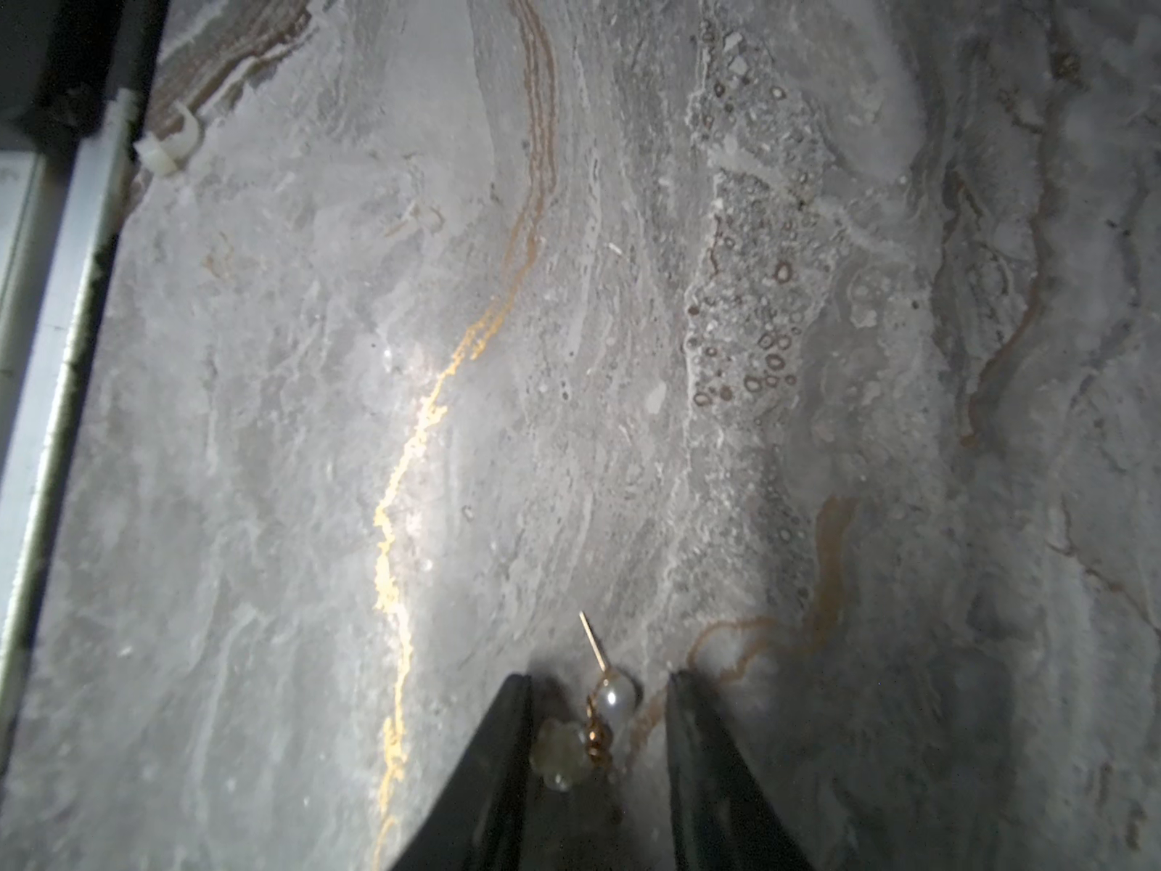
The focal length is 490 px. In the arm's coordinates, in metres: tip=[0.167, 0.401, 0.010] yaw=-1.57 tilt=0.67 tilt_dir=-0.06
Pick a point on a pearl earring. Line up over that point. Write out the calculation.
Pearl earring: pixel (612, 696)
Spot straight below the gripper: (608, 699)
Error right in the picture ≈ 0.000 m
Error up in the picture ≈ 0.000 m
Picture right, in the arm's axes = (cos(yaw), sin(yaw)) = (cos(-1.57), sin(-1.57)) = (0.001, -1.000)
Picture up, in the arm's axes = (-sin(yaw), cos(yaw)) = (1.000, 0.001)
Move = error right · picture right + error up · picture up = 0.000 · (0.001, -1.000) + 0.000 · (1.000, 0.001) = (0.000, 0.000) m
Target = tip + move = (0.167, 0.401) + (0.000, 0.000) = (0.167, 0.401) m
Distance to move = √(0.000² + 0.000²) = 0.000 m
Lined up to begin with (within 0.02 m)? 0.000 < 0.02, so yes
